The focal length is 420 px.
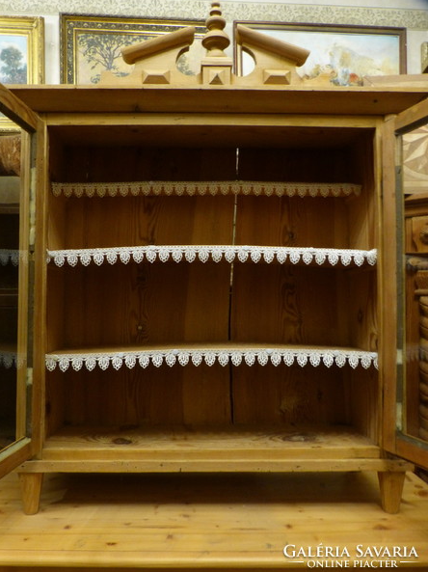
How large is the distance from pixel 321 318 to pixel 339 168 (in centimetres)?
51

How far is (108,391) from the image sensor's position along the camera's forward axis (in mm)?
1402

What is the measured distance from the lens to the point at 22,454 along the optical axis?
3.41ft

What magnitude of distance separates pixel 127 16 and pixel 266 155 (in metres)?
0.74

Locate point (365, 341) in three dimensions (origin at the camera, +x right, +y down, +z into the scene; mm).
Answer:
(444, 163, 1239)

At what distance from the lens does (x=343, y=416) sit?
1407mm

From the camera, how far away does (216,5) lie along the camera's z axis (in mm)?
1150

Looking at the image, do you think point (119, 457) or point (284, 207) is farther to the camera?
point (284, 207)

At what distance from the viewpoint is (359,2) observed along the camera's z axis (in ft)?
5.30

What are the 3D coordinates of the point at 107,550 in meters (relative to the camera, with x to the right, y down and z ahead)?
(-0.24, 0.59, 0.94)

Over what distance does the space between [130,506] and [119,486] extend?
0.44 feet

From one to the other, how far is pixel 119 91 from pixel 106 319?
704 mm

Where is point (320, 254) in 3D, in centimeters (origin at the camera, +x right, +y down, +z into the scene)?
(28, -8, 112)

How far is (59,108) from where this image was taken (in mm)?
1126

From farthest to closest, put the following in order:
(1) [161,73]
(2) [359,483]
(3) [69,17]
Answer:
(3) [69,17]
(2) [359,483]
(1) [161,73]

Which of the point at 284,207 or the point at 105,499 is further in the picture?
the point at 284,207

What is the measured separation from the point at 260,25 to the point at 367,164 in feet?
2.43

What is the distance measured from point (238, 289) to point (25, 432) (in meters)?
0.75

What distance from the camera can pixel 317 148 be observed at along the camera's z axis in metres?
1.42

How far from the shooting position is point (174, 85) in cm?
106

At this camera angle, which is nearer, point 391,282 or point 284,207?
point 391,282

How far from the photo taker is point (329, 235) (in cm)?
142

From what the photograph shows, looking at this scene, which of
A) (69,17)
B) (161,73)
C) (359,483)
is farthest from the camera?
(69,17)
